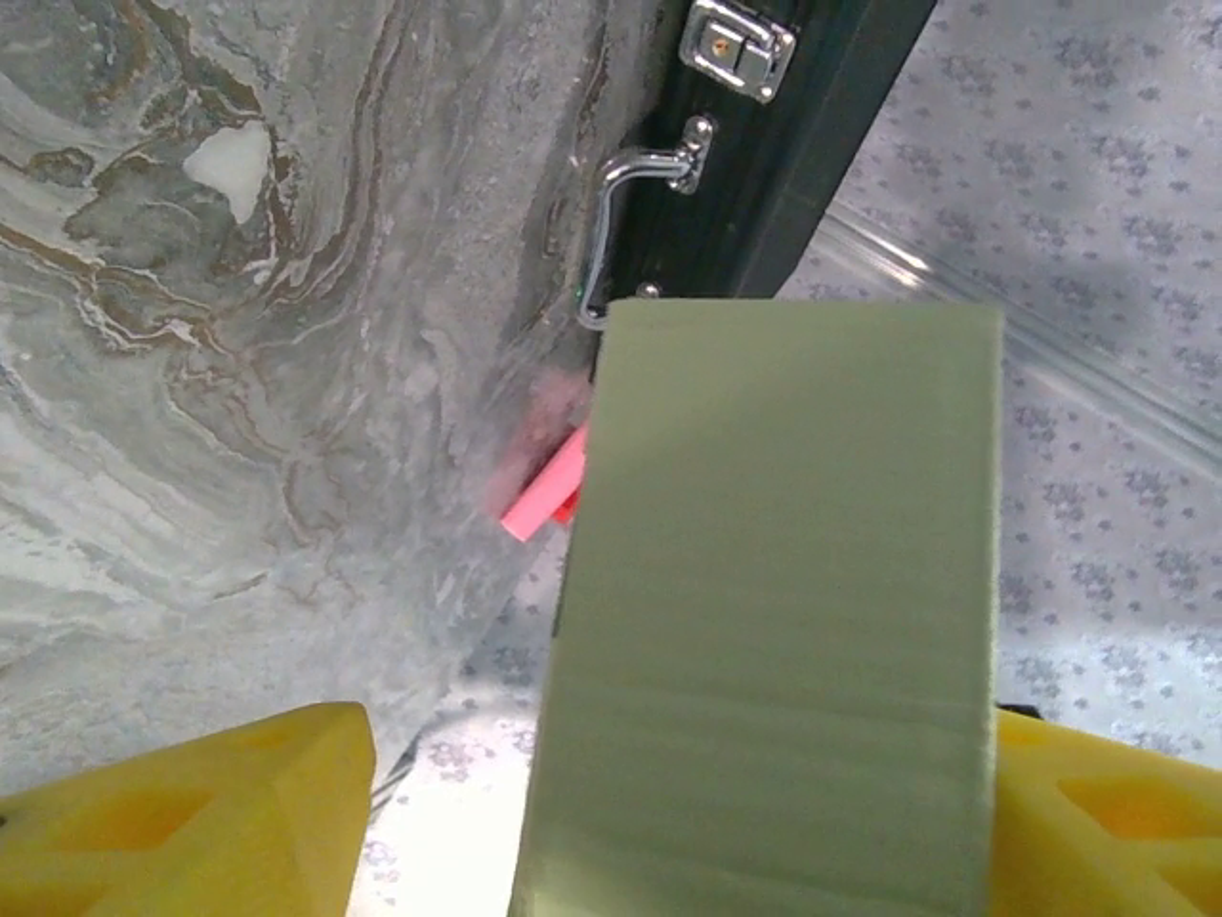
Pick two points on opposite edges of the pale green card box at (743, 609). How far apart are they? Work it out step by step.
Real size ≈ 4.0 cm
Endpoints: (561, 606), (992, 615)
Size in the image = sqrt((992 - 561)^2 + (615 - 606)^2) = 431 px
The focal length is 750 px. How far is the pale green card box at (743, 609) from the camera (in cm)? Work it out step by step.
Depth = focal length * real size / size in the image = 750 * 4.0 / 431 = 7.0 cm
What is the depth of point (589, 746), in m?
0.069
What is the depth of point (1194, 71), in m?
0.480
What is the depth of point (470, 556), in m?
0.489
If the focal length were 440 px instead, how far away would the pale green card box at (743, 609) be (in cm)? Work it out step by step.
Depth = focal length * real size / size in the image = 440 * 4.0 / 431 = 4.1 cm
